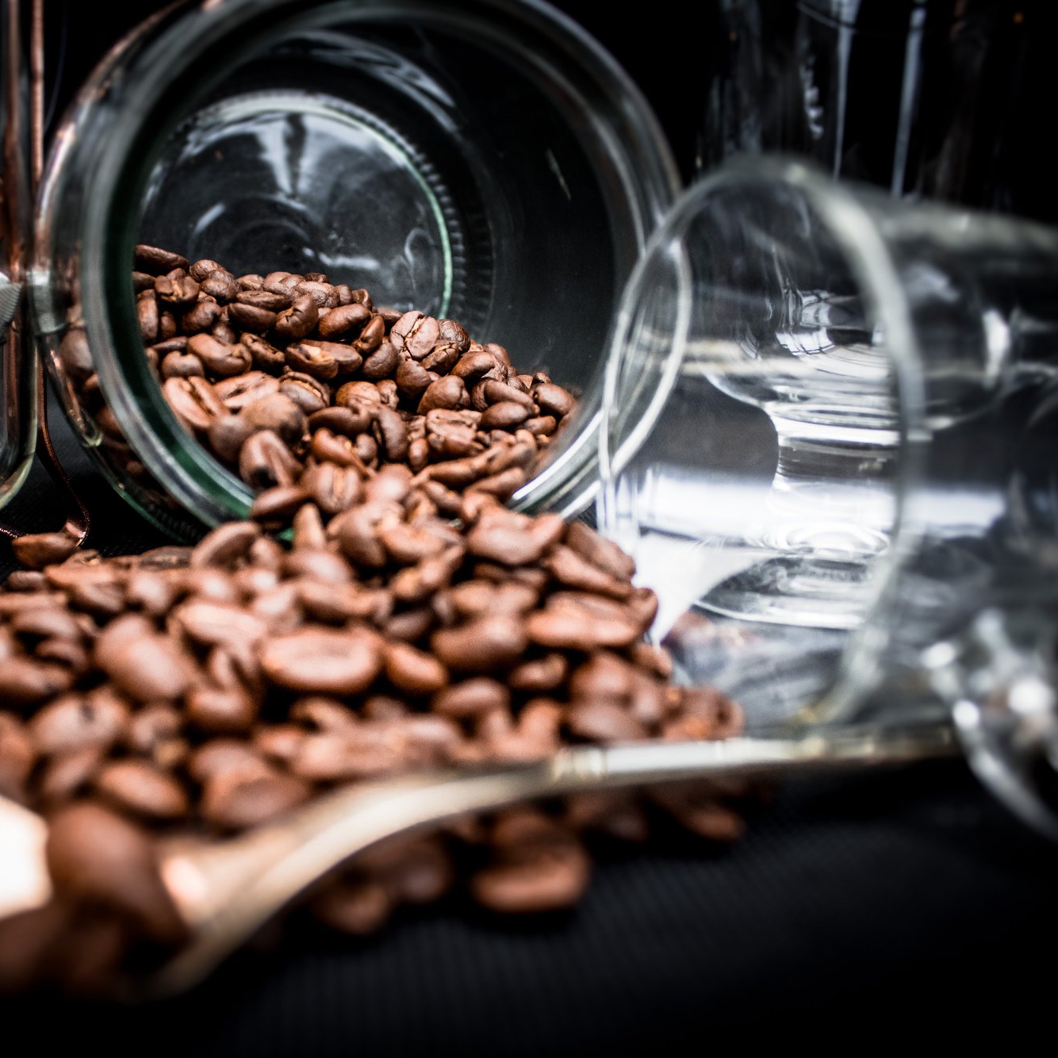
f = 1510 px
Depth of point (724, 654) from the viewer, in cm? around 25.7 cm
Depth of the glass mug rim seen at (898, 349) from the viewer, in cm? around 18.7 cm
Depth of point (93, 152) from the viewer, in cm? around 26.2 cm
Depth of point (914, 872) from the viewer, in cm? around 20.2 cm
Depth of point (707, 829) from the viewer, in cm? around 20.4 cm
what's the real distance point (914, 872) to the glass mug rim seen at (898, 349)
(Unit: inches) around 2.8 in
